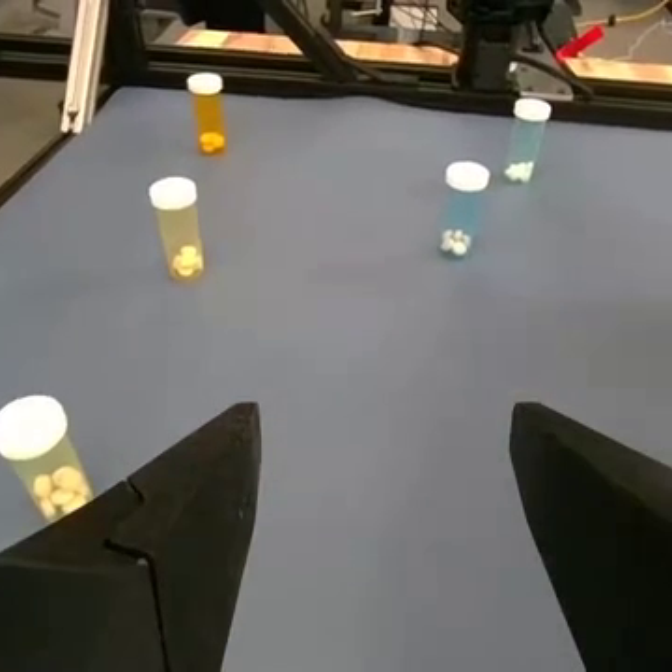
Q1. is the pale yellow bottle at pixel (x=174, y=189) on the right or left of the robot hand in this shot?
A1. Left.

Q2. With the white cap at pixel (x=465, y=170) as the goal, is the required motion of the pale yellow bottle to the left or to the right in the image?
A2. Right.

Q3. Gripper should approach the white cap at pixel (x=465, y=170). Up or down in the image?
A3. Up.

